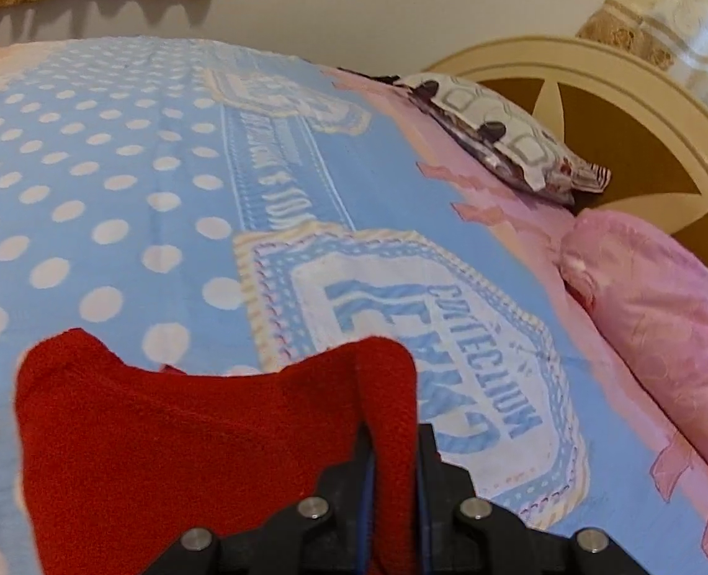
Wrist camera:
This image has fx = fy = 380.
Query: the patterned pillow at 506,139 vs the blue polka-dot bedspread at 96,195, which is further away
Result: the patterned pillow
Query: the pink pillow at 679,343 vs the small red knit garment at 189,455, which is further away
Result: the pink pillow
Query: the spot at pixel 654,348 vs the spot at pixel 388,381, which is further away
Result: the spot at pixel 654,348
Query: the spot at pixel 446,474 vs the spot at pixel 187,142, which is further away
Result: the spot at pixel 187,142
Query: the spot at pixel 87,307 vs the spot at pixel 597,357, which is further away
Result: the spot at pixel 597,357
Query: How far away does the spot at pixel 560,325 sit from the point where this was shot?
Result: 43.0 centimetres
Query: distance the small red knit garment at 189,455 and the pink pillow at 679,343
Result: 59.0 centimetres
